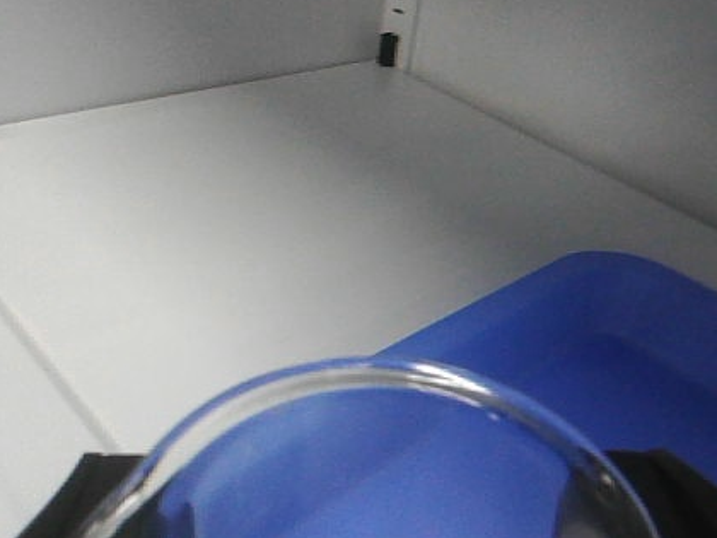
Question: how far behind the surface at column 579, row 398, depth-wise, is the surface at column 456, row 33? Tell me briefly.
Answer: 26.5 cm farther.

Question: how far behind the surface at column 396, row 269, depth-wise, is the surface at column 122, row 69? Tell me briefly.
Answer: 10.5 cm farther.

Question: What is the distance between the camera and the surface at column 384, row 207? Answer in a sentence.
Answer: I'd estimate 47.2 cm.

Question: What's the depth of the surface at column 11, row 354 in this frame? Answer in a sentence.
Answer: The camera is 33.6 cm from the surface at column 11, row 354.

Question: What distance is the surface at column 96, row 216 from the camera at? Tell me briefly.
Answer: Estimated at 42.8 cm.

